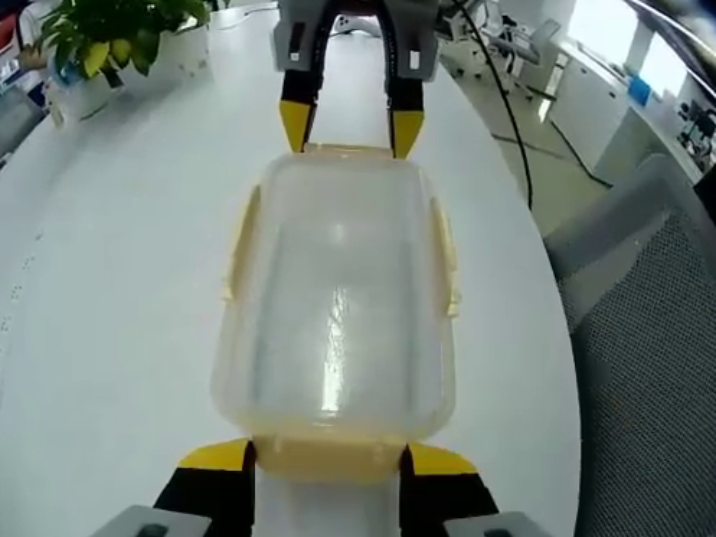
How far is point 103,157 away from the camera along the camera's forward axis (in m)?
0.32

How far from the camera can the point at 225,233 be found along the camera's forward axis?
0.25 meters

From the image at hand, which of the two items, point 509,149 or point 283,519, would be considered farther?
point 509,149

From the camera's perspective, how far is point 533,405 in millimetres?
188

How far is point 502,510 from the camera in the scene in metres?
0.14

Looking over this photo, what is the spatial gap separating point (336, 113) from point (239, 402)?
35.1 centimetres

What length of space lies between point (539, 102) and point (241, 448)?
3758mm

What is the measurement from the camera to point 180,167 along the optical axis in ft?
0.97

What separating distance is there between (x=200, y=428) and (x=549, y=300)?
30.1 centimetres

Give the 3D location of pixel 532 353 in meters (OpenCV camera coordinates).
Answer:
(0.142, 0.064, 0.211)

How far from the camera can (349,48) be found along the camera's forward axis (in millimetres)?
540

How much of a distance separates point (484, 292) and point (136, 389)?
0.28 meters

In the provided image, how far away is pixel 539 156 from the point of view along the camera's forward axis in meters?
1.91

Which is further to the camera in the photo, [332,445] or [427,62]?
[427,62]

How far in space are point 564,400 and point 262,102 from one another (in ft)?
1.61

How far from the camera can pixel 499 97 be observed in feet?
7.80

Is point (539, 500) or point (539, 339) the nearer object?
point (539, 500)

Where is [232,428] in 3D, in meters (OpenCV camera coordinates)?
(-0.080, 0.102, 0.165)

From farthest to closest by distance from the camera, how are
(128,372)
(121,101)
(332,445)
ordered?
1. (121,101)
2. (128,372)
3. (332,445)

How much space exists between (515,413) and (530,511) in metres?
0.08

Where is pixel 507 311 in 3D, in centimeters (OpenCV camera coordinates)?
(12.4, 3.2, 22.8)

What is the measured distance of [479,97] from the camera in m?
2.27

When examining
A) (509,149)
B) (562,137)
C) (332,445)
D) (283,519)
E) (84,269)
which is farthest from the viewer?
(562,137)
